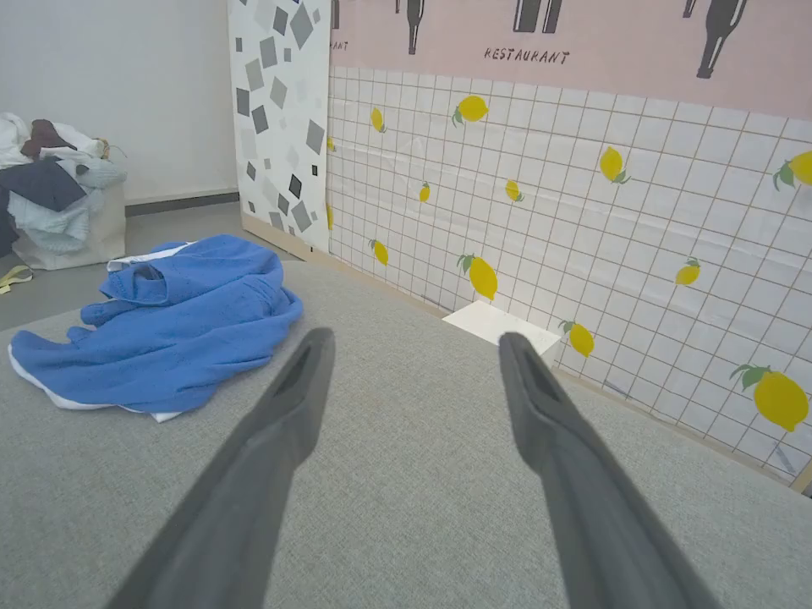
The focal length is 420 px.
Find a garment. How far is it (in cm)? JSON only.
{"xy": [164, 326], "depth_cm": 32.7}
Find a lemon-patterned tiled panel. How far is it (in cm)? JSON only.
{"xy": [622, 211], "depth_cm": 75.3}
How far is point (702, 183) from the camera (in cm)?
66.1
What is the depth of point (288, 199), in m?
1.445
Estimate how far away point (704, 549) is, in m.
0.242
